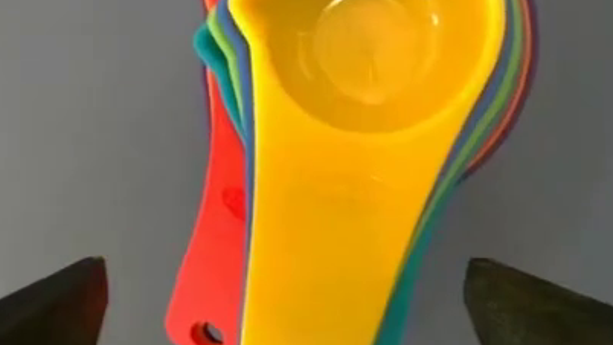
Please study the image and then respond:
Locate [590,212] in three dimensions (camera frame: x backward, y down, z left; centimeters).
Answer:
(-18.9, 1.5, -10.0)

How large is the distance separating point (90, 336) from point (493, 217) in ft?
0.489

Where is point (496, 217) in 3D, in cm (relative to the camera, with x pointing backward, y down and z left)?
(-19.1, 1.7, -6.9)

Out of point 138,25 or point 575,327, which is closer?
point 575,327

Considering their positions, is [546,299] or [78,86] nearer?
[546,299]

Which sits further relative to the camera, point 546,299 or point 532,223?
point 532,223

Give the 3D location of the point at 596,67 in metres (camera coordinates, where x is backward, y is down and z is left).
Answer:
(-0.183, -0.035, -0.098)

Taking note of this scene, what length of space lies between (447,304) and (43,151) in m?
0.174

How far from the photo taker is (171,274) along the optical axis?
7.77 inches

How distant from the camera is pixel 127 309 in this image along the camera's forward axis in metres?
0.201

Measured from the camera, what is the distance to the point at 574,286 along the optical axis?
19.2 cm

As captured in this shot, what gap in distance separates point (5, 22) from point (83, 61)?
0.122ft

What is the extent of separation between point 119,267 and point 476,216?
143 millimetres

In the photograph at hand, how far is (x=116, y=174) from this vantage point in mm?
195

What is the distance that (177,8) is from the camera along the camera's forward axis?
18.7cm

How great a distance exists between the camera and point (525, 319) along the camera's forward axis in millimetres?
91

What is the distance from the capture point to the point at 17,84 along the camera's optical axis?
192mm

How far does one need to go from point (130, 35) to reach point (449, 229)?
0.143 metres

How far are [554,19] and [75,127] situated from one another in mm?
182

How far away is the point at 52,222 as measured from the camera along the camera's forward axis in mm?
199

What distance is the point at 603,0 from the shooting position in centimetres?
18.0
